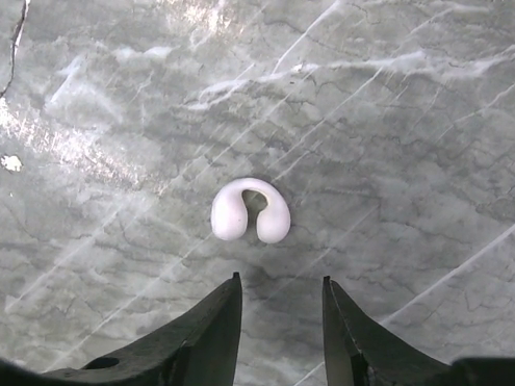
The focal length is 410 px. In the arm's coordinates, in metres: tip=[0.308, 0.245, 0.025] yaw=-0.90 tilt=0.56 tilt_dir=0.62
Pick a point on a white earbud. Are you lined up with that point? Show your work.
White earbud: at (228, 210)
Going straight down, the gripper lands at: (280, 275)
Offset right in the picture ≈ -0.017 m
Offset up in the picture ≈ 0.028 m
Picture right, in the arm's axes = (cos(yaw), sin(yaw)) = (cos(-0.90), sin(-0.90)) = (0.622, -0.783)
Picture up, in the arm's axes = (-sin(yaw), cos(yaw)) = (0.783, 0.622)
Move = offset right * picture right + offset up * picture up = -0.017 * (0.622, -0.783) + 0.028 * (0.783, 0.622) = (0.011, 0.031) m
Goal = tip + move = (0.308, 0.245) + (0.011, 0.031) = (0.319, 0.276) m
Distance to move = sqrt(0.011^2 + 0.031^2) = 0.033 m
Lined up (within 0.02 m)? 0.033 >= 0.02, so no
